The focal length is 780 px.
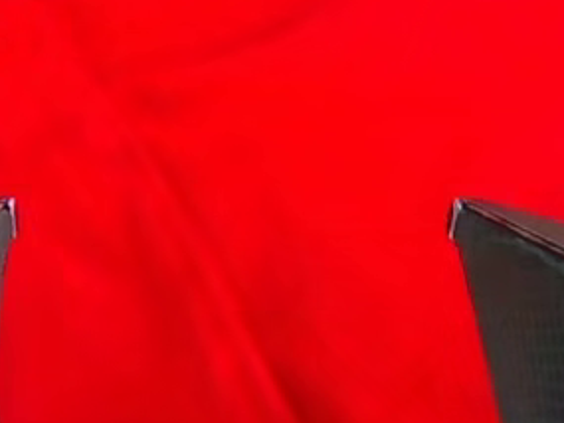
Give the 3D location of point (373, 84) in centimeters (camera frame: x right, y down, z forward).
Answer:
(2.9, -4.2, 25.4)

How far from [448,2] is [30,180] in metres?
0.164

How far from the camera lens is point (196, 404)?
17.6cm

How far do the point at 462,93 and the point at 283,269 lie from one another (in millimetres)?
93

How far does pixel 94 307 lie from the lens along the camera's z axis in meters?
0.191

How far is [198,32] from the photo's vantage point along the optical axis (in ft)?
0.882

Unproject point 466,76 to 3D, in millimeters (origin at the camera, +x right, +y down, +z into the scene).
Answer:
(60, -45, 260)

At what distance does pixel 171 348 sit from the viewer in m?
0.185

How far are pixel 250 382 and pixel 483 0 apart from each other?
17.8cm

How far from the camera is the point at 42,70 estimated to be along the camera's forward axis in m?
0.249

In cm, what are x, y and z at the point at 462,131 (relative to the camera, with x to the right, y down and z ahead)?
(5.4, -2.5, 24.3)

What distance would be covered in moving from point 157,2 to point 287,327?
0.144 meters

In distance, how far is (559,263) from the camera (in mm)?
80

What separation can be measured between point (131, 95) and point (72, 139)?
0.026 m

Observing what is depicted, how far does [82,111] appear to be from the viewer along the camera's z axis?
0.777 feet

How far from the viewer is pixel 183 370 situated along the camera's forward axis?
7.12 inches

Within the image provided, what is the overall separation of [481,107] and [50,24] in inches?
5.86

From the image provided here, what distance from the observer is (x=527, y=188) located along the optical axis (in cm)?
22.9
